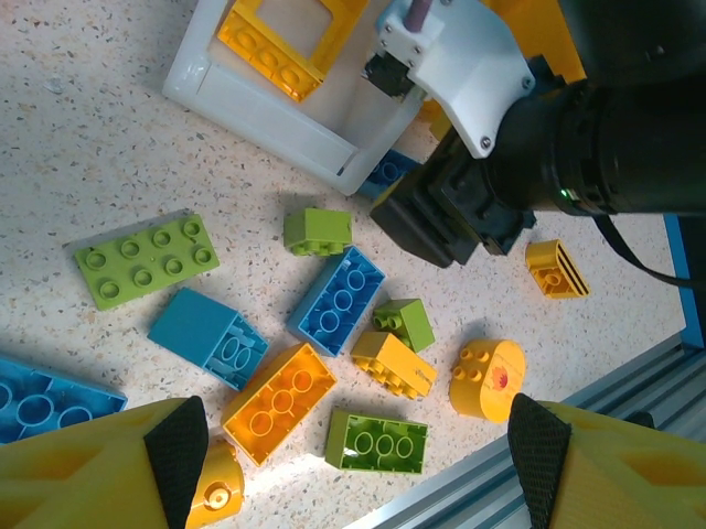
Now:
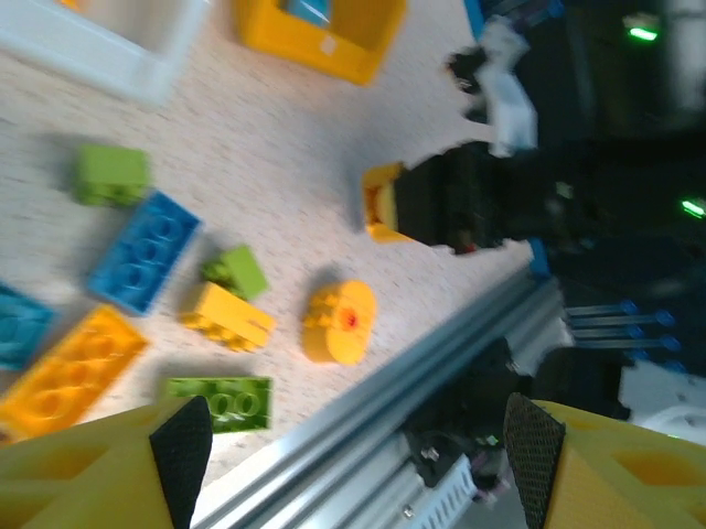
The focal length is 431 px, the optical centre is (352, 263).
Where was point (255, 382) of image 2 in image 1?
[412, 428]
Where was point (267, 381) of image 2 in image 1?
[425, 429]
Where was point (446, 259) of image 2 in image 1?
[591, 323]
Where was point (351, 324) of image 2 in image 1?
[502, 383]
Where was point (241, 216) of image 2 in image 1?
[409, 269]
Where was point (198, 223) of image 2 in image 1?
[382, 278]
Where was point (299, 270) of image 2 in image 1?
[455, 324]
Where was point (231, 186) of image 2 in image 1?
hidden
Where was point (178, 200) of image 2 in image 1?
[361, 252]
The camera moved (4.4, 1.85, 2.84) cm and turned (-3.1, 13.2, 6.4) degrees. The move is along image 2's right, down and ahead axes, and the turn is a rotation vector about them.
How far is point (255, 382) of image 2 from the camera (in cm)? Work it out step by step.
Same point in image 1: (412, 428)
Lens distortion: small
Corrected for the turn = (412, 428) rotated by (3.1, -13.2, -6.4) degrees = (328, 398)
Shift in x = 328 − 255 = 73 px
Pixels from centre = 328 − 352 = -24 px
Depth = (focal length × move right − pixels from centre × move ahead) / shift = (431 × 4.4 − (-24) × 2.84) / 73 = (1896.4 − (-68.16)) / 73 = 1964.56 / 73 = 26.9 cm
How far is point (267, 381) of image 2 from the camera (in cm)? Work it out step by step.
Same point in image 1: (425, 429)
Lens distortion: small
Corrected for the turn = (425, 429) rotated by (3.1, -13.2, -6.4) degrees = (341, 397)
Shift in x = 341 − 267 = 74 px
Pixels from centre = 341 − 352 = -11 px
Depth = (focal length × move right − pixels from centre × move ahead) / shift = (431 × 4.4 − (-11) × 2.84) / 74 = (1896.4 − (-31.24)) / 74 = 1927.64 / 74 = 26.0 cm
